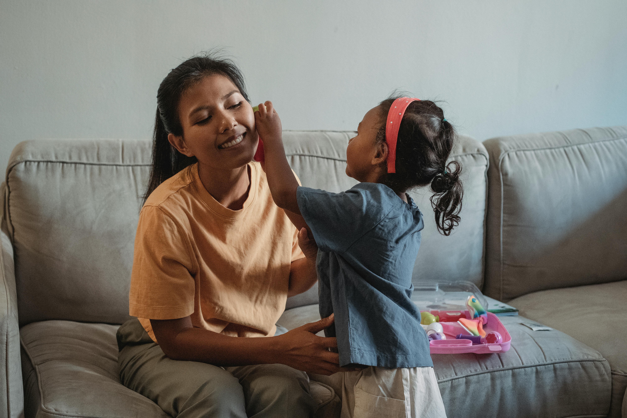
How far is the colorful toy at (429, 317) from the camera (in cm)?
145.7
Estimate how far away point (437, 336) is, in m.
1.336
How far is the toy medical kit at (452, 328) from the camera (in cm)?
148.2
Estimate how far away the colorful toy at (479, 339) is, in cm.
130.8
